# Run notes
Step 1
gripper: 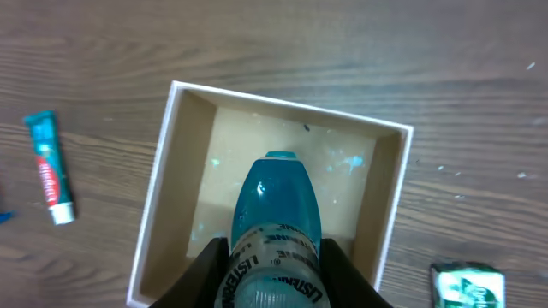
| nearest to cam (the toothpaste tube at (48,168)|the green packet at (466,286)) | The green packet |
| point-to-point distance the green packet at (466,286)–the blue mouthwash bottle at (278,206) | 10.0 inches |
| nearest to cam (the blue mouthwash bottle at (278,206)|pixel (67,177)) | The blue mouthwash bottle at (278,206) |
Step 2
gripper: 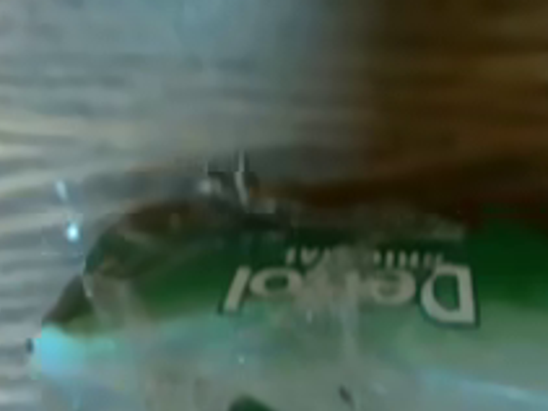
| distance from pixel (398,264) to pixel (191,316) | 0.7 inches |
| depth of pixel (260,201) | 3.4 inches |
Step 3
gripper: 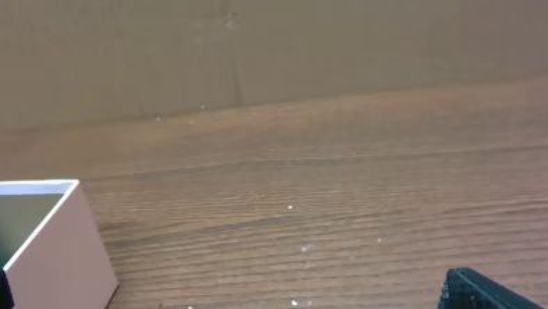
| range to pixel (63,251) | 11.3 inches |
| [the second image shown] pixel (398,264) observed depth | 2.8 inches |
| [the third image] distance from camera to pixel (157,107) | 25.2 inches |
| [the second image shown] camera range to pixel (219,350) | 2.6 inches |
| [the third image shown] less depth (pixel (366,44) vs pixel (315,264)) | Pixel (315,264) |
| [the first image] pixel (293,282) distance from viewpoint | 2.7 inches |
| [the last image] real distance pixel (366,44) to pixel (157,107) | 11.8 inches |
